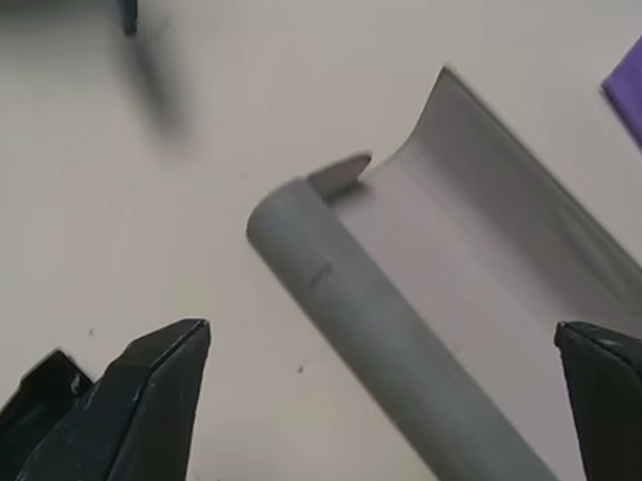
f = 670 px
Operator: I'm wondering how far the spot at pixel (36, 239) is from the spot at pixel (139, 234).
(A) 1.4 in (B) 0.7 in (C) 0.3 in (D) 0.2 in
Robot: A
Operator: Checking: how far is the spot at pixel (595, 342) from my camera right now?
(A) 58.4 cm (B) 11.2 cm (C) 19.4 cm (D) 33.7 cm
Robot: B
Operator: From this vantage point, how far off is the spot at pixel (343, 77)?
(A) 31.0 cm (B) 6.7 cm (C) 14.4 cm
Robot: A
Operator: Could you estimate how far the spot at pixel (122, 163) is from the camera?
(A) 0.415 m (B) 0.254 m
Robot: B
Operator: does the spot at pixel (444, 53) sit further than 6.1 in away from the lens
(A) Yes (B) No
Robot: A
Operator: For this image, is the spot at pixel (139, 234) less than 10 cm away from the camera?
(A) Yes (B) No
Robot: B
